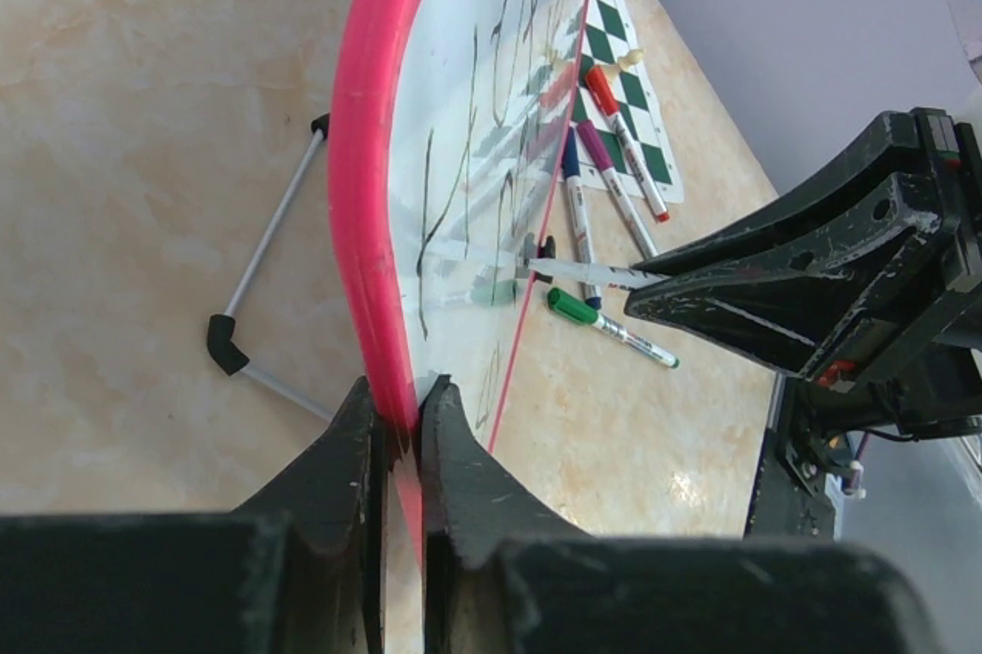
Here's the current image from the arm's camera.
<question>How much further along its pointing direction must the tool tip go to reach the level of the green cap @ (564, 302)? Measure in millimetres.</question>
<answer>204mm forward.</answer>
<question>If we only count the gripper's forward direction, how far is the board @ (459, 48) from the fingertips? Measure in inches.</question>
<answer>About 1.3in, forward only.</answer>
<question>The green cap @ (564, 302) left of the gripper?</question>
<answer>no</answer>
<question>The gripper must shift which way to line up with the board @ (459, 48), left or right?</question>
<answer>Right, as far as I can tell.</answer>
